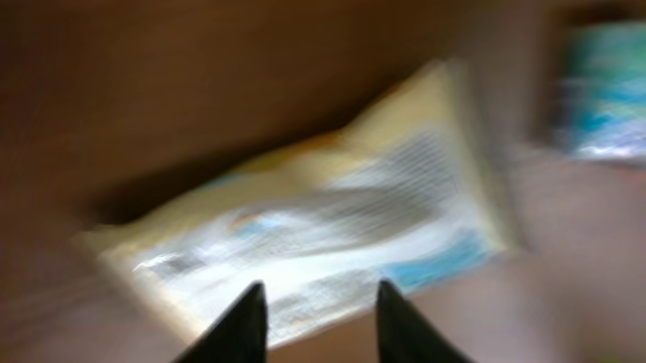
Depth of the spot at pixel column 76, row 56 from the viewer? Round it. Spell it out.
Sixteen centimetres.
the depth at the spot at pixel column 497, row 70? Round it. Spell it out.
Eighteen centimetres.
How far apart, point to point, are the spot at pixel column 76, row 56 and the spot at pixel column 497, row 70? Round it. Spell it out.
Twenty-two centimetres.
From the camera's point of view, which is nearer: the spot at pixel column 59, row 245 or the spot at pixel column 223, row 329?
The spot at pixel column 223, row 329.
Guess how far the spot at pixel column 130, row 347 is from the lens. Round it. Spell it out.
Twenty-three centimetres.
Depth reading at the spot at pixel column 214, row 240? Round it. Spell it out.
Eighteen centimetres.
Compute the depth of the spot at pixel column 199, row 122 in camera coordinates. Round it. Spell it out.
Eighteen centimetres.
